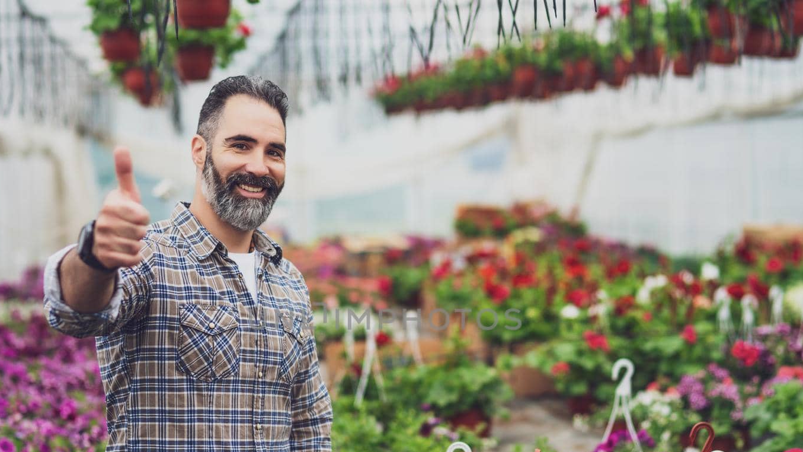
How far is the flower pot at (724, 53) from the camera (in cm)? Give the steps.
Endpoints: (707, 55), (738, 55)
Actual size ≈ 19.1 cm
Size in the image = 738 − 707 = 31 px
Focal length ≈ 920 px
Distance from the camera = focal length × actual size ÷ size in the image = 920 × 19.1 ÷ 31 = 566.8 cm
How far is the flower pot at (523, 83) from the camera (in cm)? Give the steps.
Endpoints: (524, 64), (524, 97)
Actual size ≈ 29.0 cm
Size in the image = 97 − 64 = 33 px
Distance from the camera = focal length × actual size ÷ size in the image = 920 × 29.0 ÷ 33 = 808.5 cm
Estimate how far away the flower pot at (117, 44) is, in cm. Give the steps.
Endpoints: (99, 43), (140, 43)
Actual size ≈ 23.1 cm
Size in the image = 140 − 99 = 41 px
Distance from the camera = focal length × actual size ÷ size in the image = 920 × 23.1 ÷ 41 = 518.3 cm
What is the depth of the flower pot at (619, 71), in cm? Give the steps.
Endpoints: (625, 58), (610, 87)
Actual size ≈ 25.4 cm
Size in the image = √((625 − 610)² + (87 − 58)²) = 33 px
Distance from the camera = focal length × actual size ÷ size in the image = 920 × 25.4 ÷ 33 = 708.1 cm
